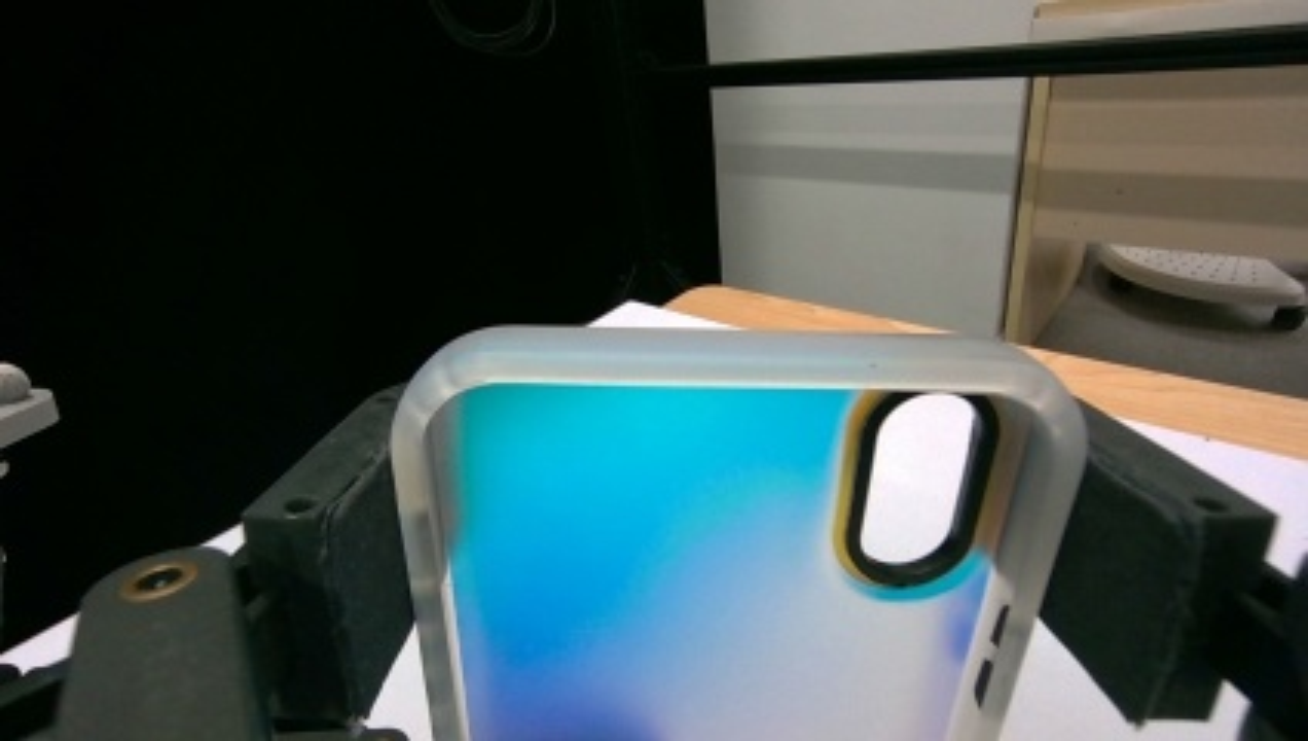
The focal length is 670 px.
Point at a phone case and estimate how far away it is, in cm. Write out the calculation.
Pixel: (661, 597)
Edge pixels: (402, 534), (1059, 534)
Size in pixels = 1059 - 402 = 657 px
Physical size ≈ 7.4 cm
Distance = focal length × physical size / size in pixels = 670 × 7.4 / 657 = 7.5 cm
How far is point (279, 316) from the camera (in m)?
1.108
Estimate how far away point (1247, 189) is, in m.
1.091
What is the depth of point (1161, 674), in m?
0.067
